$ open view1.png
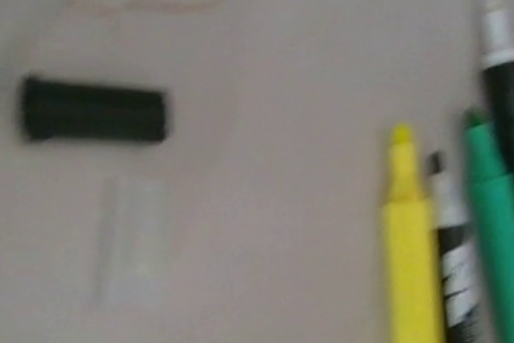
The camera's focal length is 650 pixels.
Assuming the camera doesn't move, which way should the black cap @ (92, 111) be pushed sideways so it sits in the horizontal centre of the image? right
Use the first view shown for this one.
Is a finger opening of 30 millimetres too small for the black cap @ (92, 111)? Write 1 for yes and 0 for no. 0
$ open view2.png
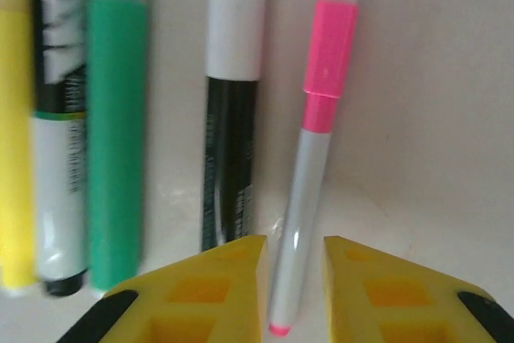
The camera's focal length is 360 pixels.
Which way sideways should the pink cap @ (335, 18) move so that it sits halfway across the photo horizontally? left
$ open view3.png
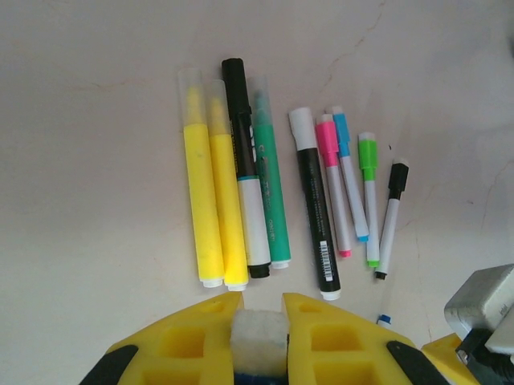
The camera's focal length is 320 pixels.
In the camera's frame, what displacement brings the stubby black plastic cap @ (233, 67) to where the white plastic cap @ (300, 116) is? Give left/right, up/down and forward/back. right by 48 millimetres, down by 26 millimetres and forward by 26 millimetres
